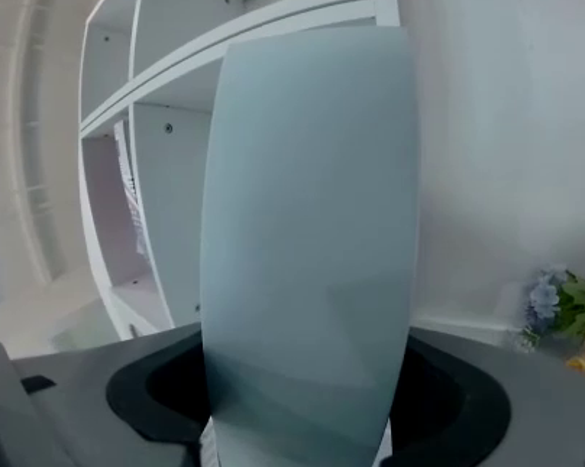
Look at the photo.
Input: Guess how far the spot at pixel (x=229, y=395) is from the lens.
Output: 0.072 metres
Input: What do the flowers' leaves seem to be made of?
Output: They look like green leaves, though it's unclear whether they are real or artificial.
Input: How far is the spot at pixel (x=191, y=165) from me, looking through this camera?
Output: 0.361 metres
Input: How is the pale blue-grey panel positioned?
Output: Upright, between the jaws
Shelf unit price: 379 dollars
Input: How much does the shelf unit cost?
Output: The shelf unit costs 379 dollars.
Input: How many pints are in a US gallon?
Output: There are 8 pints in a US gallon.
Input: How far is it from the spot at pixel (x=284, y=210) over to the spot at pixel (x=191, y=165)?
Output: 0.365 metres
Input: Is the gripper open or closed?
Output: The gripper is open, with its jaws apart on either side of a pale panel.
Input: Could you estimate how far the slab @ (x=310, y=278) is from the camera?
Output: 0.062 metres
